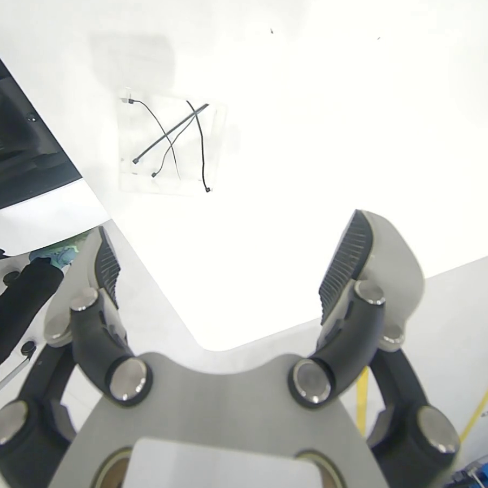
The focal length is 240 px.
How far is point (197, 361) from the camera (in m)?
1.538
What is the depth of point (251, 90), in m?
0.246
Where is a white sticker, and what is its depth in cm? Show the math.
Location: (167, 476)
Edge pixels: (126, 475), (320, 475)
Span in the image = 320 - 126 = 194 px
Physical span ≈ 3.5 cm
Distance = focal length × physical span / span in the image = 240 × 3.5 / 194 = 4.3 cm
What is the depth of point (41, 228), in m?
0.610
